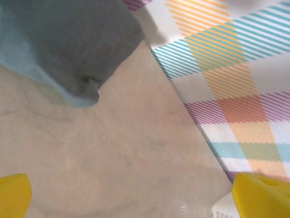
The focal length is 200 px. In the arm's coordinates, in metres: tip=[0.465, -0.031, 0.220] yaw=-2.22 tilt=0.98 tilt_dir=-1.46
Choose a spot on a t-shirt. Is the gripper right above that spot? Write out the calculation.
T-shirt: at (55, 30)
Going straight down, the gripper lands at: (2, 158)
Offset right in the image ≈ 0.031 m
Offset up in the image ≈ 0.150 m
Image right, in the arm's axes = (cos(yaw), sin(yaw)) = (cos(-2.22), sin(-2.22)) = (-0.605, -0.797)
Image up, in the arm's axes = (-sin(yaw), cos(yaw)) = (0.797, -0.605)
Move = offset right · image right + offset up · image up = 0.031 · (-0.605, -0.797) + 0.150 · (0.797, -0.605) = (0.101, -0.115) m
Target = tip + move = (0.465, -0.031) + (0.101, -0.115) = (0.566, -0.146) m
Distance to move = √(0.101² + (-0.115)²) = 0.153 m
Lined up (within 0.02 m)? 0.153 ≥ 0.02, so no
